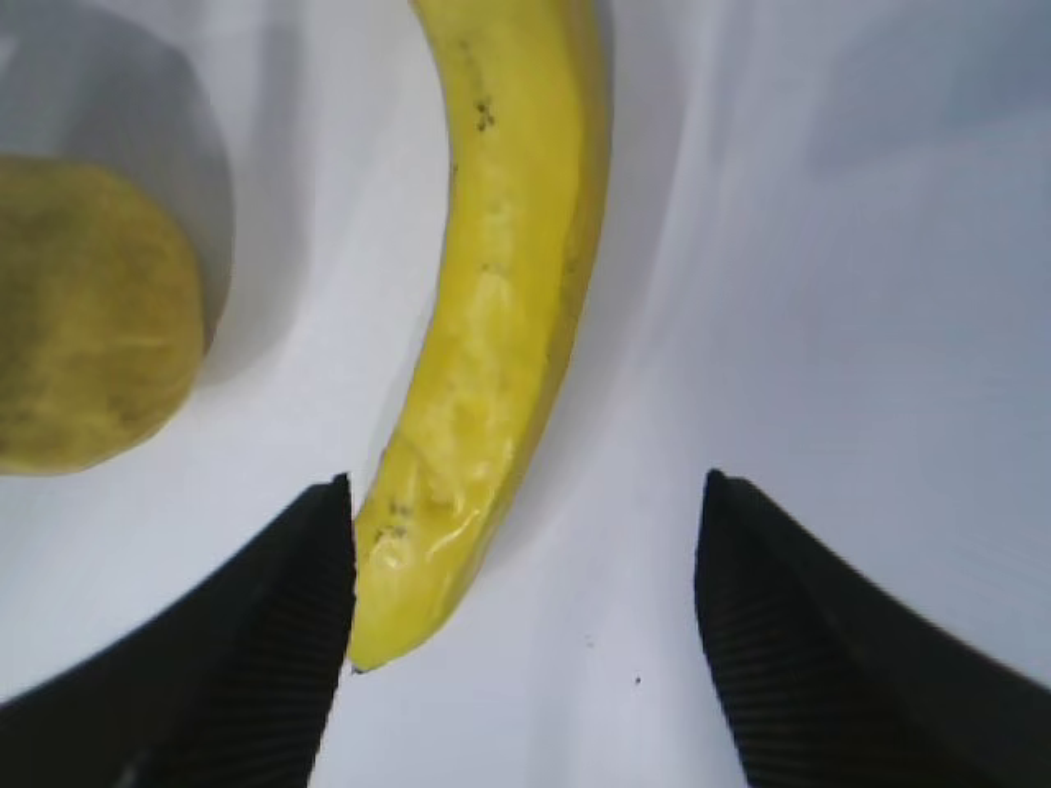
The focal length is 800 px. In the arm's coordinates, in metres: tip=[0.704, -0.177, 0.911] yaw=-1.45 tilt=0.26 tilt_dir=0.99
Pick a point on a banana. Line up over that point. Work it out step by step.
Banana: at (495, 296)
Going straight down, the gripper lands at: (585, 374)
Offset right in the image ≈ -0.016 m
Offset up in the image ≈ 0.026 m
Image right, in the arm's axes = (cos(yaw), sin(yaw)) = (cos(-1.45), sin(-1.45)) = (0.121, -0.993)
Image up, in the arm's axes = (-sin(yaw), cos(yaw)) = (0.993, 0.121)
Move = offset right · image right + offset up · image up = -0.016 · (0.121, -0.993) + 0.026 · (0.993, 0.121) = (0.024, 0.019) m
New position = tip + move = (0.704, -0.177) + (0.024, 0.019) = (0.728, -0.158) m
Distance to move = √(0.024² + 0.019²) = 0.031 m
Lined up before the move (within 0.02 m)? 0.031 ≥ 0.02, so no
